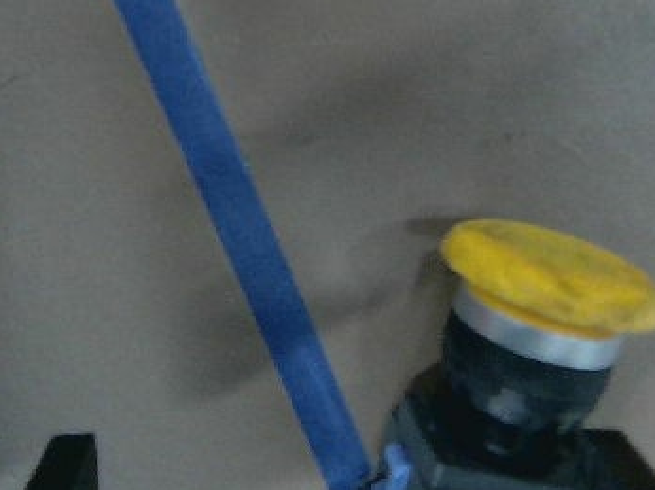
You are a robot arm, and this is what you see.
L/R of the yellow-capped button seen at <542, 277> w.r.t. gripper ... right
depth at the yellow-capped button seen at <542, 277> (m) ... 0.141
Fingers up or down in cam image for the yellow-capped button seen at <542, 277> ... up
